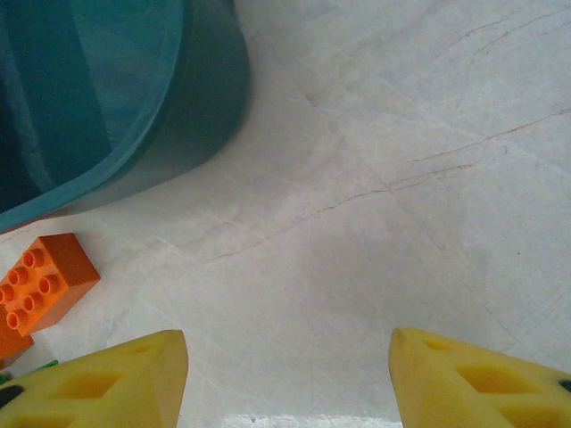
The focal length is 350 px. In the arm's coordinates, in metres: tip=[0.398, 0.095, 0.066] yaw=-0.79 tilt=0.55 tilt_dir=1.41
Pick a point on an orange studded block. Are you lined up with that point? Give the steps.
Orange studded block: at (54, 272)
Going straight down, the gripper lands at: (330, 297)
Error right in the image: about -0.134 m
Error up in the image: about 0.006 m
Image right, in the arm's axes = (cos(yaw), sin(yaw)) = (cos(-0.79), sin(-0.79)) = (0.704, -0.710)
Image up, in the arm's axes = (-sin(yaw), cos(yaw)) = (0.710, 0.704)
Move = error right * image right + error up * image up = -0.134 * (0.704, -0.710) + 0.006 * (0.710, 0.704) = (-0.090, 0.099) m
Target = tip + move = (0.398, 0.095) + (-0.090, 0.099) = (0.308, 0.194) m
Length of the move = sqrt((-0.090)^2 + 0.099^2) = 0.134 m
Lined up (within 0.02 m)? 0.134 >= 0.02, so no
